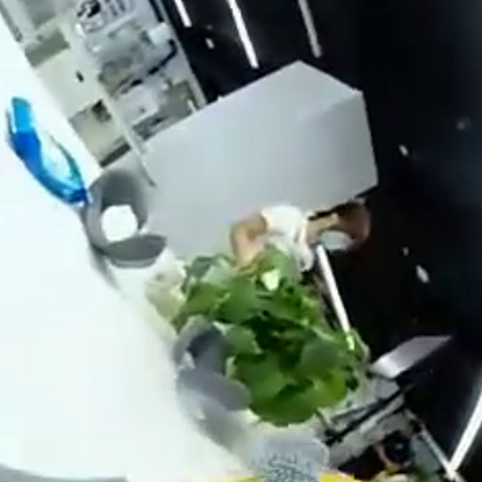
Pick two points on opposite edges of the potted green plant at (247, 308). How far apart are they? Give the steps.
Physical size ~ 38.2 cm
Opposite edges: (201, 257), (334, 404)
Size in pixels = sqrt((334 - 201)**2 + (404 - 257)**2) = 198 px
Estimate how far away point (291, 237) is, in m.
1.83
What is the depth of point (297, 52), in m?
4.22
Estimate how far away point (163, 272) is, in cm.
77.8
